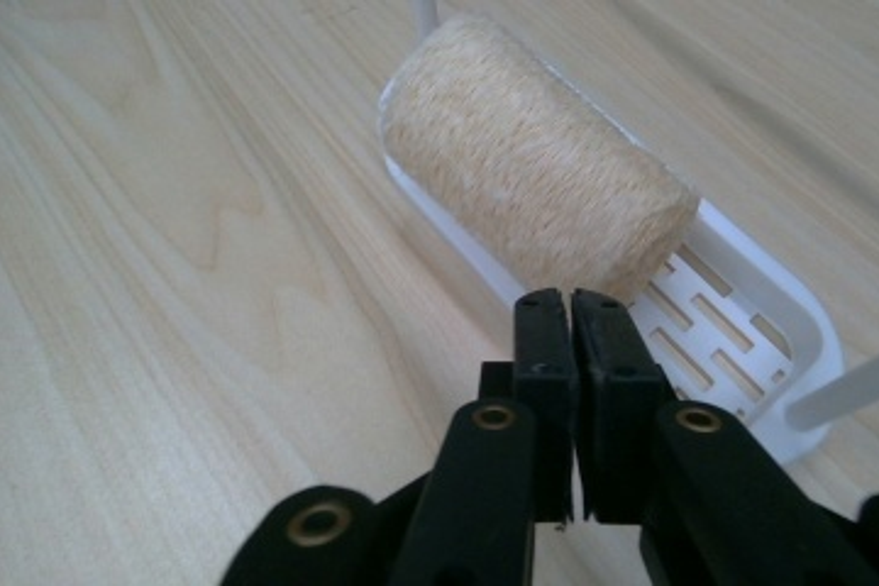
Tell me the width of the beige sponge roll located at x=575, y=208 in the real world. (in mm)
44 mm
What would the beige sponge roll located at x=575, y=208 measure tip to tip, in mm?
85 mm
